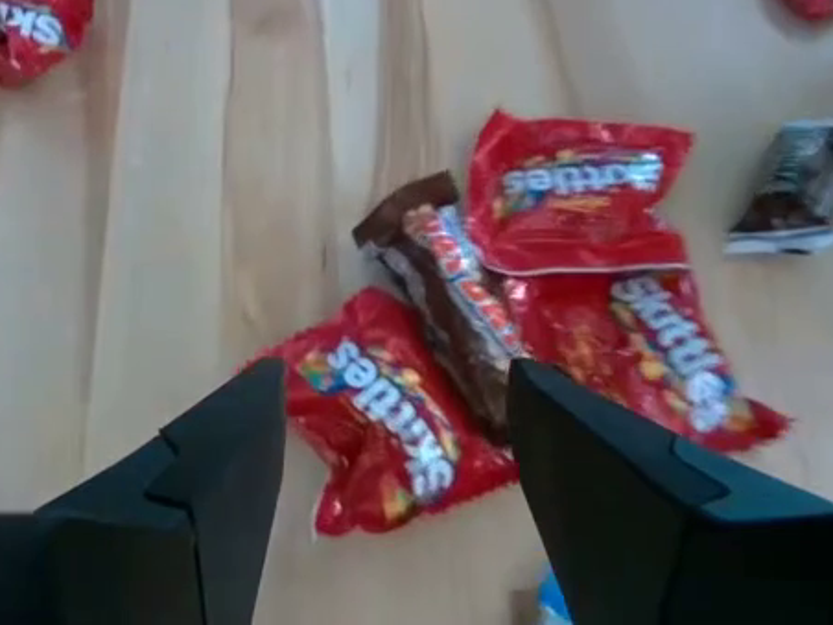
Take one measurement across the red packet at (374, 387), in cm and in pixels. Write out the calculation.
True size ≈ 7.0 cm
Endpoints: (344, 306), (422, 515)
Size in pixels = √((422 − 344)² + (515 − 306)²) = 223 px
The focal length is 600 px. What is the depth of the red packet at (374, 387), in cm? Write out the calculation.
Distance = focal length × true size / size in pixels = 600 × 7.0 / 223 = 18.8 cm
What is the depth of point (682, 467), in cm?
6.8
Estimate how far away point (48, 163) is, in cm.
23.7
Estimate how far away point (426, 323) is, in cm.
19.6
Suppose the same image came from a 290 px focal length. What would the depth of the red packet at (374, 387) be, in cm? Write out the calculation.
Distance = focal length × true size / size in pixels = 290 × 7.0 / 223 = 9.1 cm
